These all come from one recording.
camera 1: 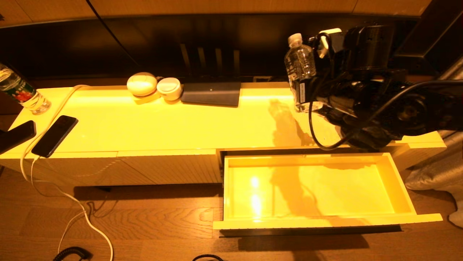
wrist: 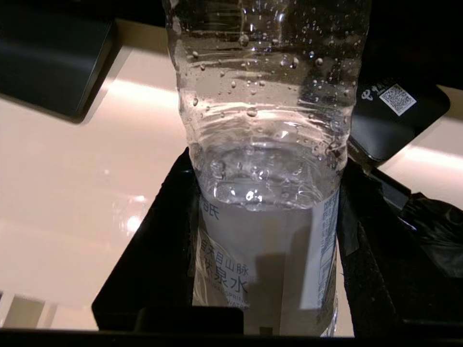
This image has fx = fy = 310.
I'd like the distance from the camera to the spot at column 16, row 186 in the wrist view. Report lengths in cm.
Looks like 27 centimeters.

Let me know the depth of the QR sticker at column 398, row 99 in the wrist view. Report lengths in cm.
25 centimeters, roughly.

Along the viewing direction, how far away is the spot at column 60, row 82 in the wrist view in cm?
It's 28 centimeters away.

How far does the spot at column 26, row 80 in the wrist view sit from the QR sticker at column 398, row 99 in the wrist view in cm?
Somewhere around 32 centimeters.

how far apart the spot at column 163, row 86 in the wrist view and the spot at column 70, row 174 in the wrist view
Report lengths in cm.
~12 centimeters

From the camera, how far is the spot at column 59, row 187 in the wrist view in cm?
The depth is 27 centimeters.

